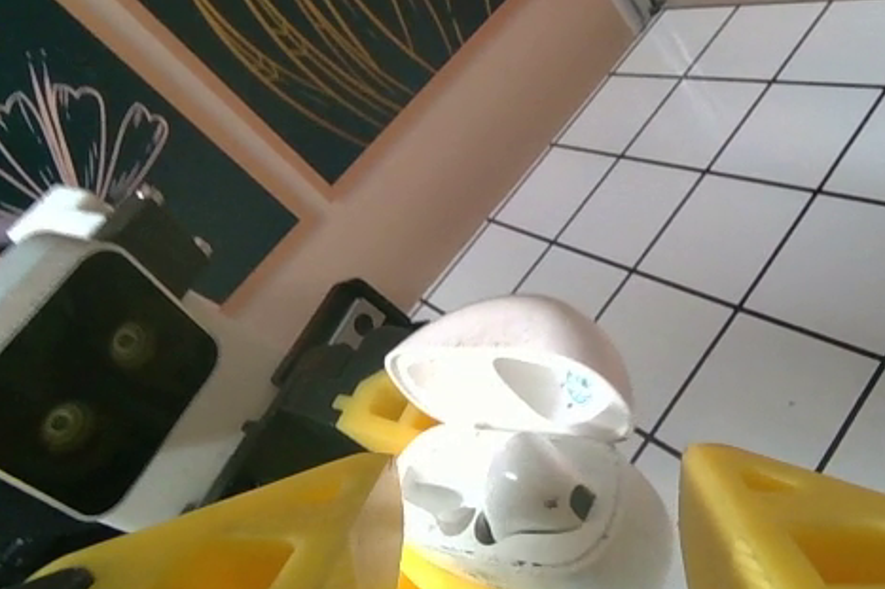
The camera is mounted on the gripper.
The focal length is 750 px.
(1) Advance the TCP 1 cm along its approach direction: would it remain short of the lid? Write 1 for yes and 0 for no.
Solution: 1
